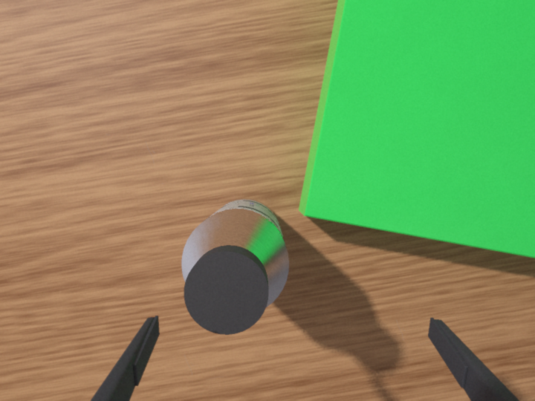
If I wanted my jaws lined up with the bottle, how far would I slide sideways (m)? Reply in plain English. Just about 0.02m to the left.
How should I move — left/right, up/down — so the gripper aims at the box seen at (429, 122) (m)? Reply in plain English. Shift 0.09m to the right and 0.05m up.
How far are the gripper fingertips from point (364, 115) (m)? Reply in plain English. 0.16m in a straight line.
